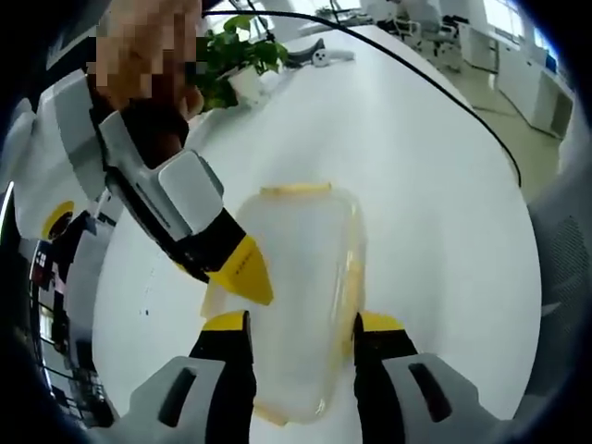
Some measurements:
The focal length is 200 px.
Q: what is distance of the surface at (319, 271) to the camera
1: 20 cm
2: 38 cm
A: 1: 20 cm
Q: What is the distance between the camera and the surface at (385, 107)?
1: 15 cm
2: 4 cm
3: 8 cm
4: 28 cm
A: 4: 28 cm
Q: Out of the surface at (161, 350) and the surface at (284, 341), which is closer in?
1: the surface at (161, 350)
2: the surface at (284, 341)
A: 2: the surface at (284, 341)
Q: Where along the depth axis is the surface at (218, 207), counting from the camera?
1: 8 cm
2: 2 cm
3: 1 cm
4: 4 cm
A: 1: 8 cm
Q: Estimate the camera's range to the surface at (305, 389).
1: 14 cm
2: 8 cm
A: 1: 14 cm
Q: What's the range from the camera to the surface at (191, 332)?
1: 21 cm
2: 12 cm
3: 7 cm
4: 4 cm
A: 1: 21 cm
